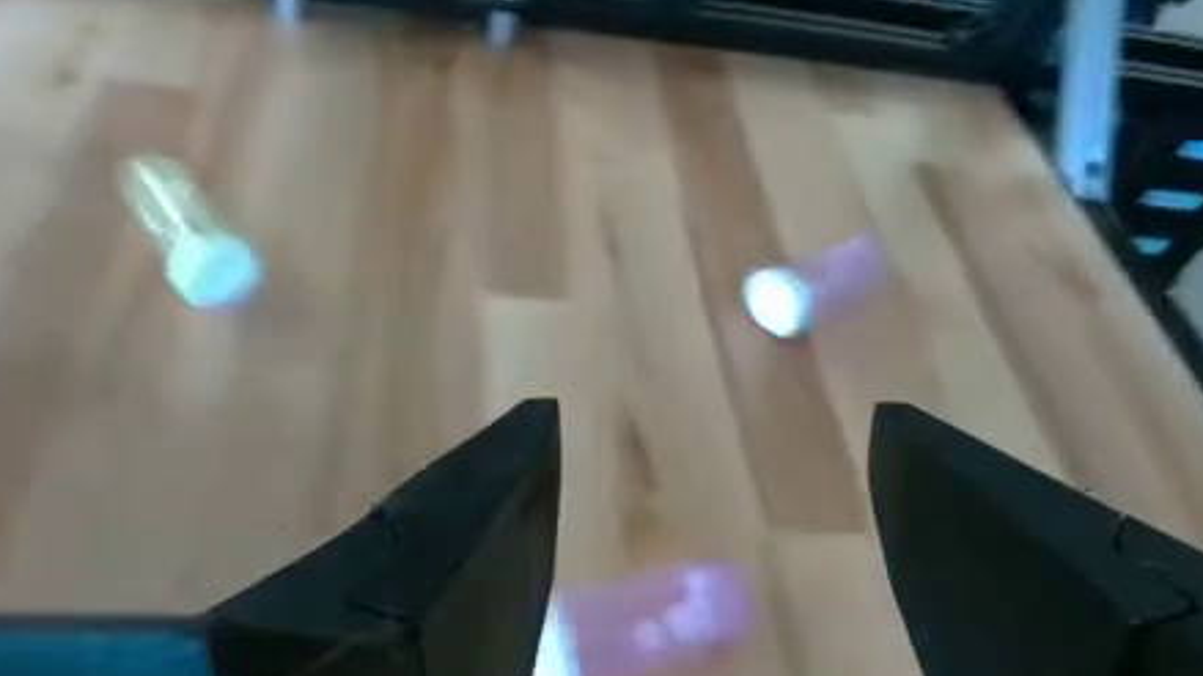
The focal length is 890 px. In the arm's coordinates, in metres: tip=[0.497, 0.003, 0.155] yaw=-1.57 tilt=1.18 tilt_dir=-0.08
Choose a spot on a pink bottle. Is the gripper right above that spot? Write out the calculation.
Pink bottle: at (652, 616)
Spot straight below the gripper: below the image
Error right in the image: about 0.019 m
Error up in the image: about 0.054 m
Image right, in the arm's axes = (cos(yaw), sin(yaw)) = (cos(-1.57), sin(-1.57)) = (0.001, -1.000)
Image up, in the arm's axes = (-sin(yaw), cos(yaw)) = (1.000, 0.001)
Move = error right * image right + error up * image up = 0.019 * (0.001, -1.000) + 0.054 * (1.000, 0.001) = (0.054, -0.019) m
New position = tip + move = (0.497, 0.003) + (0.054, -0.019) = (0.551, -0.016) m
Length of the move = sqrt(0.054^2 + (-0.019)^2) = 0.057 m
Lined up (within 0.02 m)? 0.057 >= 0.02, so no
